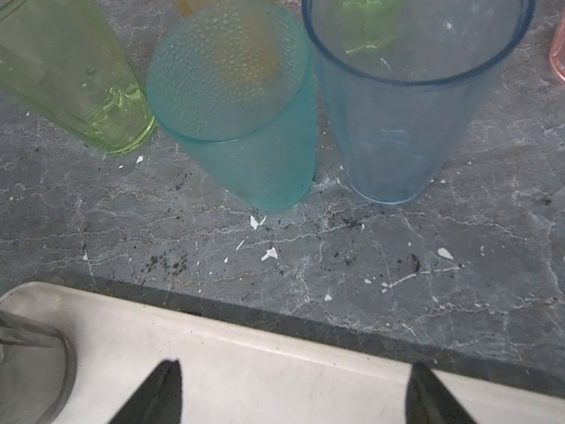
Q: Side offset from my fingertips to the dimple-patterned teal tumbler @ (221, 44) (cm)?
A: left: 3.2 cm
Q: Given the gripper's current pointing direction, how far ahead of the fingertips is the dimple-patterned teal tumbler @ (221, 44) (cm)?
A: 12.6 cm
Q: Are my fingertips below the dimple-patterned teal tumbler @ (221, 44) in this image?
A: yes
